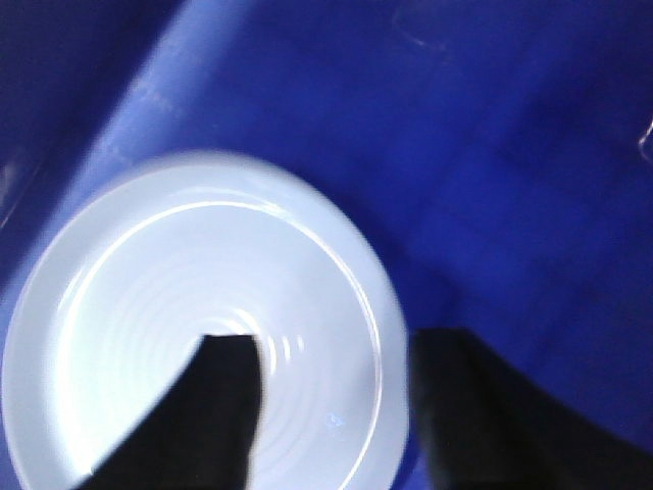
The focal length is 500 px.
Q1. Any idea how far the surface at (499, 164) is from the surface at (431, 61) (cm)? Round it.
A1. about 6 cm

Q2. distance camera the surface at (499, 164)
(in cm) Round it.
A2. about 23 cm

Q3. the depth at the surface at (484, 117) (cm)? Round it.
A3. about 23 cm

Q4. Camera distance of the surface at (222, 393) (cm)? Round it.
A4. about 9 cm

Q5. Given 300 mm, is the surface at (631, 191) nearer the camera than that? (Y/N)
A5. Y

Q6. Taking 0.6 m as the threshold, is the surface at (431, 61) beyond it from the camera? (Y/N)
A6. N

